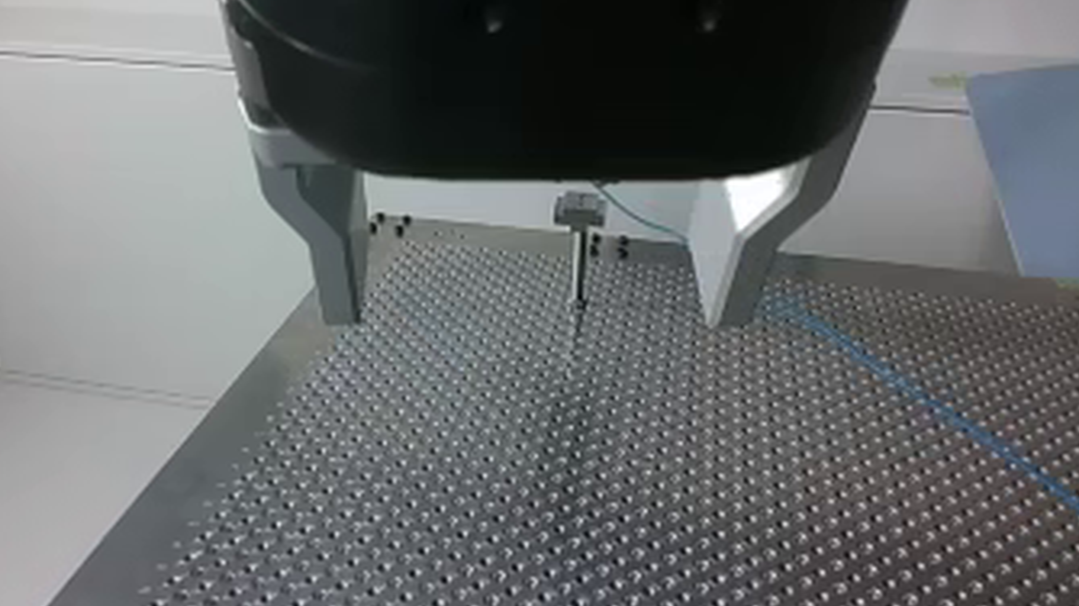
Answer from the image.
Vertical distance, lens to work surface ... 452 millimetres.
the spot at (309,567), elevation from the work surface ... 0 millimetres.
